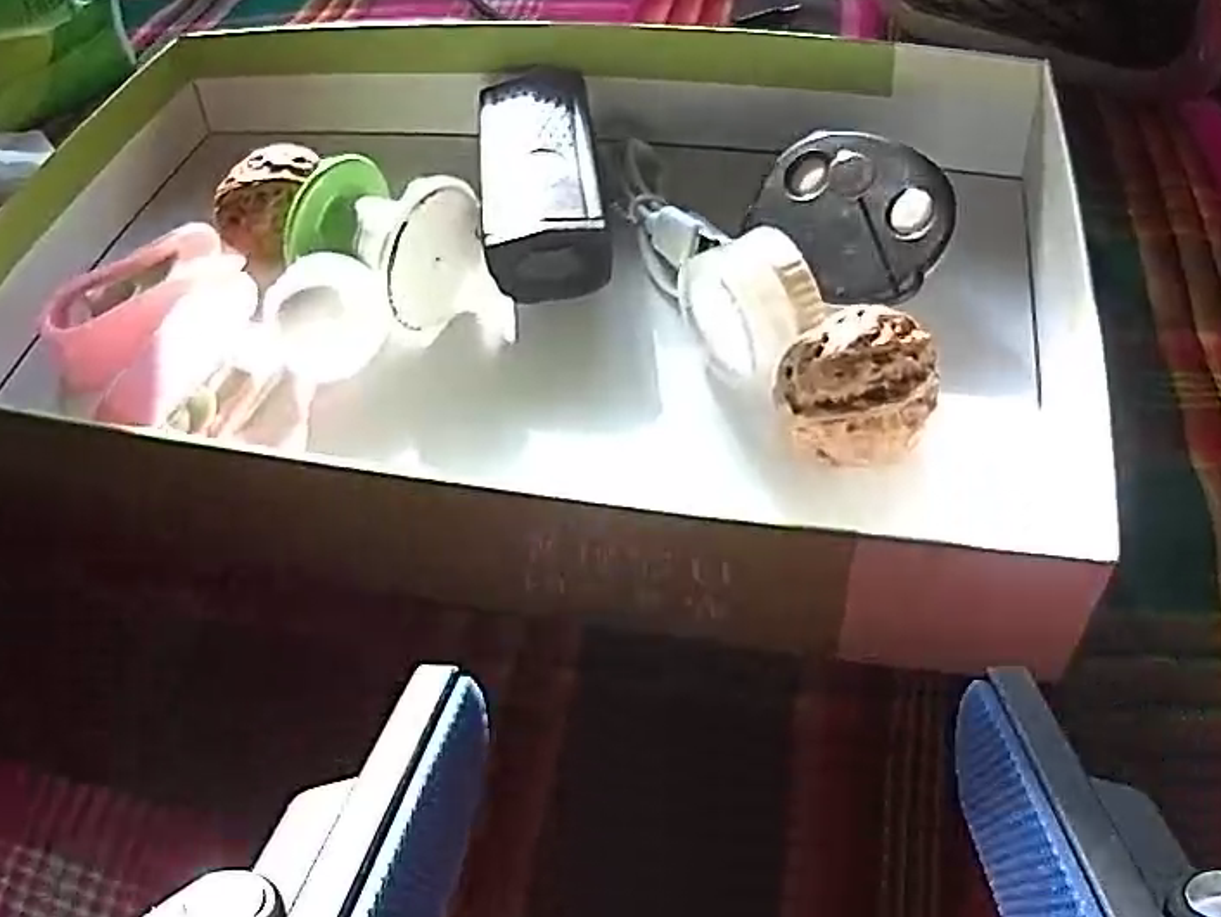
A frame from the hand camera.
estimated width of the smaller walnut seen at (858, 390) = 0.028 metres
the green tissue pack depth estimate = 0.285 metres
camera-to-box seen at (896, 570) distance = 0.147 metres
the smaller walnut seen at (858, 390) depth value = 0.178 metres
